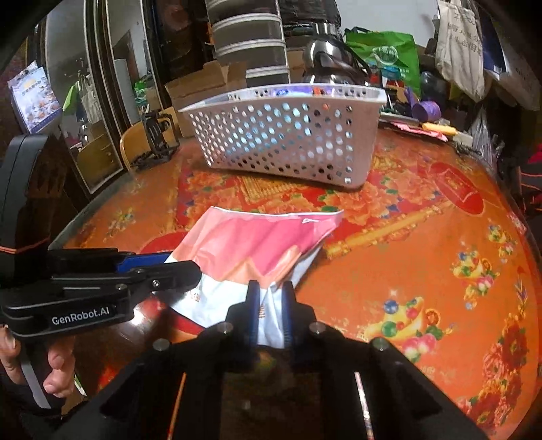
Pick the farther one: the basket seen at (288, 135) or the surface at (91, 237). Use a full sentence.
Of the basket seen at (288, 135) and the surface at (91, 237), the more distant from the viewpoint is the surface at (91, 237).
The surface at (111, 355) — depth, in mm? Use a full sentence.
Looking through the camera, the surface at (111, 355) is about 132 millimetres away.
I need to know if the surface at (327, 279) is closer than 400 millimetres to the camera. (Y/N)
Y
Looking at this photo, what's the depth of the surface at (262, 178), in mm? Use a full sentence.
The scene depth at the surface at (262, 178) is 309 millimetres.
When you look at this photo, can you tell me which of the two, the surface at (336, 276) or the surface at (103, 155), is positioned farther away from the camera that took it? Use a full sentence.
From the camera's viewpoint, the farther of the surface at (336, 276) and the surface at (103, 155) is the surface at (103, 155).
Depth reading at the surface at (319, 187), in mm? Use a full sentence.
The surface at (319, 187) is at a depth of 271 millimetres.
